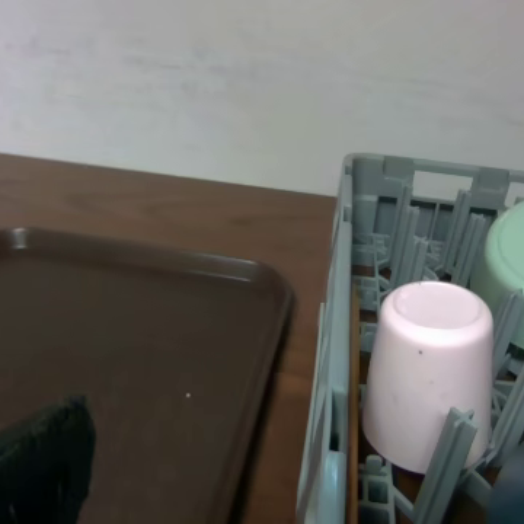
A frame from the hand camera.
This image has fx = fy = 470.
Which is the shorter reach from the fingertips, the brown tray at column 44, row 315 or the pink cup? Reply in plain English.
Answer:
Of the brown tray and the pink cup, the fingers are closer to the pink cup.
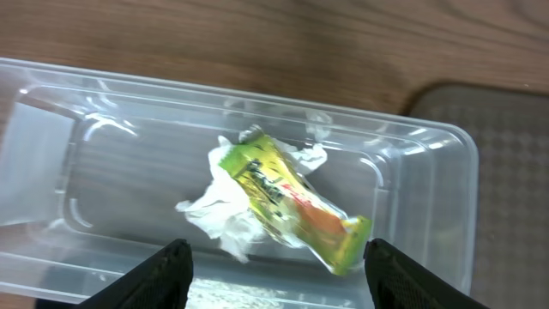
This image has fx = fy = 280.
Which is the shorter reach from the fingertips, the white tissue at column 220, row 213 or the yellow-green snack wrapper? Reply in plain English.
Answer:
Of the white tissue at column 220, row 213 and the yellow-green snack wrapper, the fingers are closer to the yellow-green snack wrapper.
